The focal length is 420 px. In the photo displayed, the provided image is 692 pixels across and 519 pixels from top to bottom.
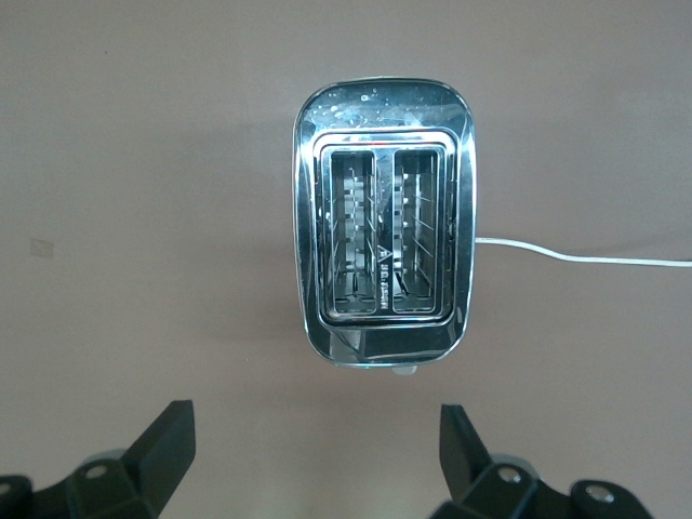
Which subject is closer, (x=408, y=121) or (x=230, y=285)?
(x=408, y=121)

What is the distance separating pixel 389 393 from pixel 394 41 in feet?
1.497

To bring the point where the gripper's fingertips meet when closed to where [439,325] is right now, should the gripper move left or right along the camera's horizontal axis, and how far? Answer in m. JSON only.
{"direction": "right", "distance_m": 0.093}

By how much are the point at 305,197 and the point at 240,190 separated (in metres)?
0.205

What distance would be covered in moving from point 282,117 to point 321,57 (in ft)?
0.276

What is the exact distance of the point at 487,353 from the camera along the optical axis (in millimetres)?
576

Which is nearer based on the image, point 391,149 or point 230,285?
point 391,149

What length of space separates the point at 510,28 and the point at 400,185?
0.288 meters

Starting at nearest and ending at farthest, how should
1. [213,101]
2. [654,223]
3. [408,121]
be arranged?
[408,121]
[213,101]
[654,223]

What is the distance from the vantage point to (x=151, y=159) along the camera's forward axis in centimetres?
52.1

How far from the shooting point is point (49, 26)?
0.491 metres

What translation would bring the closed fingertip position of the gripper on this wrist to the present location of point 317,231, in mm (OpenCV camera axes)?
(-16, -85, 197)

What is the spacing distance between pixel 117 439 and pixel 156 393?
0.312 feet

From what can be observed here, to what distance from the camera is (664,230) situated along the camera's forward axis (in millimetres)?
544

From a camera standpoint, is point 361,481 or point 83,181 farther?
point 361,481

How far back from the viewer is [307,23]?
19.39 inches

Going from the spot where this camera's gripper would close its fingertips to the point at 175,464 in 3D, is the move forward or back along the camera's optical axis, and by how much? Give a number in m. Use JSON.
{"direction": "back", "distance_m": 0.028}

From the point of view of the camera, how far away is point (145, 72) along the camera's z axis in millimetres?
502

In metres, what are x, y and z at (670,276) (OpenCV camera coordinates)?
(0.432, 0.020, 0.556)

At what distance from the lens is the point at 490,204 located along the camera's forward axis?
537 millimetres

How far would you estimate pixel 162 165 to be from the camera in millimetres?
523

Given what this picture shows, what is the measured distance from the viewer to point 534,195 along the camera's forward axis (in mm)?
535

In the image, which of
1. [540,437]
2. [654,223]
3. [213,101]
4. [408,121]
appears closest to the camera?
[408,121]

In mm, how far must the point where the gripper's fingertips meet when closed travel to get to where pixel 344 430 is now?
470

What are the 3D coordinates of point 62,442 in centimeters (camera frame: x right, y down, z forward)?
(-41.0, 26.0, 59.3)

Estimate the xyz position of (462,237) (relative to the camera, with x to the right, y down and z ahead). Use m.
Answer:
(0.098, -0.021, 0.363)

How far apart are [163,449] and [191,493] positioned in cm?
59.3
